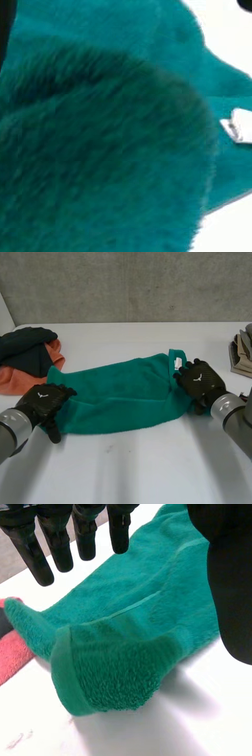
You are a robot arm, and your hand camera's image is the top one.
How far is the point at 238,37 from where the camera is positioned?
0.51 m

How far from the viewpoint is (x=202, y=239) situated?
236mm

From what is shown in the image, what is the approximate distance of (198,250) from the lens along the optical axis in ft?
0.75

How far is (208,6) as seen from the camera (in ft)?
1.62
